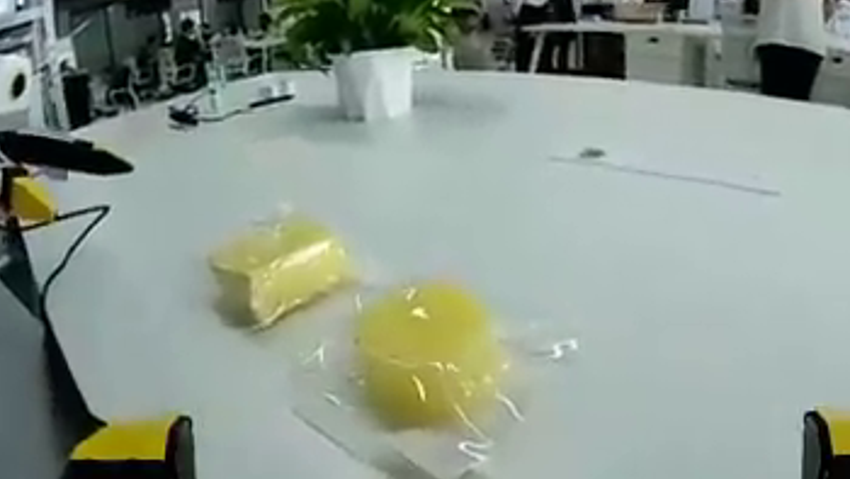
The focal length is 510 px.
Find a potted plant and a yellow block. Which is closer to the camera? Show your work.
Potted plant: pixel (358, 13), depth ≈ 79.8 cm
Yellow block: pixel (433, 358), depth ≈ 24.5 cm
Comparison: 24.5 < 79.8
Closer to the camera: yellow block
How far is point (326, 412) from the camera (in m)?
0.25
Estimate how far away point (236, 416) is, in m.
0.24
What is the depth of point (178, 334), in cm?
31.0
